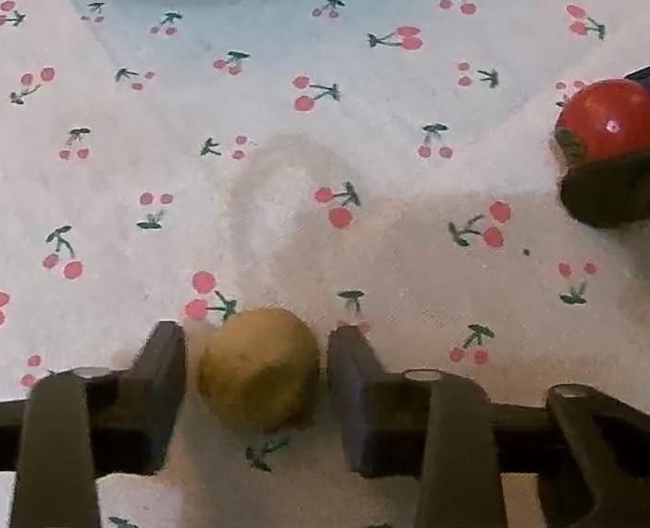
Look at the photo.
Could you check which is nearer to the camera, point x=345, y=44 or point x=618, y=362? point x=618, y=362
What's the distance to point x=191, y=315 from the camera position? 178 mm
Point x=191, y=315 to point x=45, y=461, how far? 101 mm
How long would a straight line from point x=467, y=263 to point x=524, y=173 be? 34 mm
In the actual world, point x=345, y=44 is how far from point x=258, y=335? 115 mm
